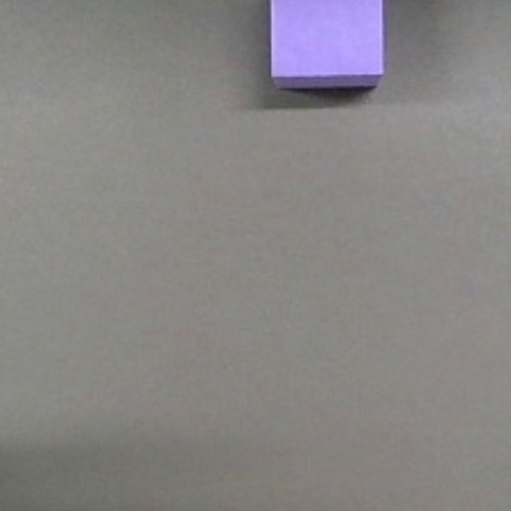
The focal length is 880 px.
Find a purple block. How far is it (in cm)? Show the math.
Location: (326, 5)
Edge pixels: (273, 27), (383, 24)
Size in pixels = √((383 − 273)² + (27 − 24)²) = 110 px
Actual size ≈ 6.0 cm
Depth = focal length × actual size / size in pixels = 880 × 6.0 / 110 = 48.0 cm
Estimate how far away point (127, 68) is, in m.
0.54
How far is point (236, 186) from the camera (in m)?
0.55
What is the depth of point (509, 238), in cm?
54.3
